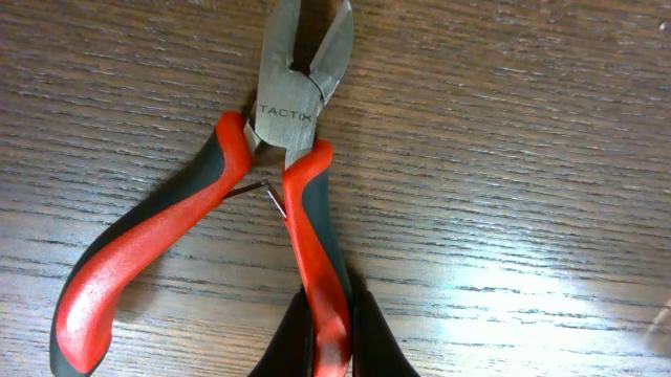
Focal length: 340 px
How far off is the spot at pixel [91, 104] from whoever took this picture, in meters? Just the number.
0.075
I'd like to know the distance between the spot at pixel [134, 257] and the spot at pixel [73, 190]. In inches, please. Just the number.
0.9
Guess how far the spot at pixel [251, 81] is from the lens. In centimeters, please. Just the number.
7.3
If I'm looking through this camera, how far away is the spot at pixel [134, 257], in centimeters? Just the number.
8.1
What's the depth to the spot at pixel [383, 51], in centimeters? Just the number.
7.2
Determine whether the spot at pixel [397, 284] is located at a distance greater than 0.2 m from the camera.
No.
